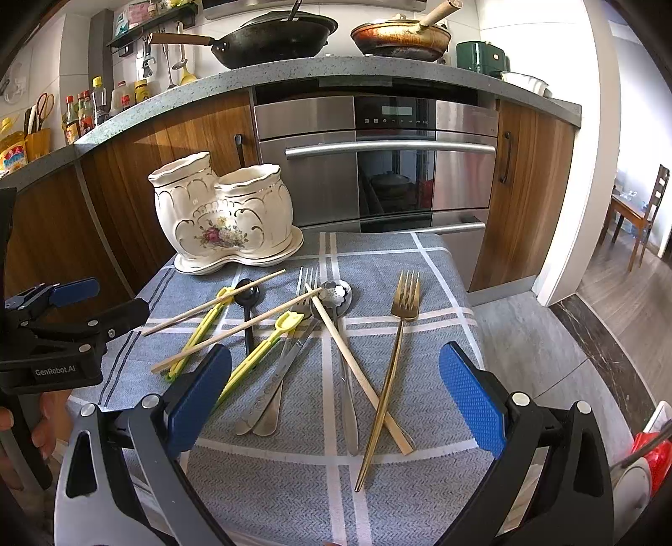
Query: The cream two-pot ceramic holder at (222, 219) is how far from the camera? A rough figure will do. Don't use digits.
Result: two hundred seventy-one millimetres
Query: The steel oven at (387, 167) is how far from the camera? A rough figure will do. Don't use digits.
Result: five hundred thirty-eight millimetres
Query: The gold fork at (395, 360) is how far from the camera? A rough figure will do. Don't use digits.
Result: one hundred ninety-five millimetres
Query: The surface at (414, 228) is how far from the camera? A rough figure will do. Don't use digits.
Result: six hundred forty-one millimetres
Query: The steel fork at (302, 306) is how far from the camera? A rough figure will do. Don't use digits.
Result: two hundred sixty-seven millimetres
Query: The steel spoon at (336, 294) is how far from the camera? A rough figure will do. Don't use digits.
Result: two hundred sixty-six millimetres
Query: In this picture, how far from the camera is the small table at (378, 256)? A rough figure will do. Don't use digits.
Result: three hundred twenty-eight millimetres
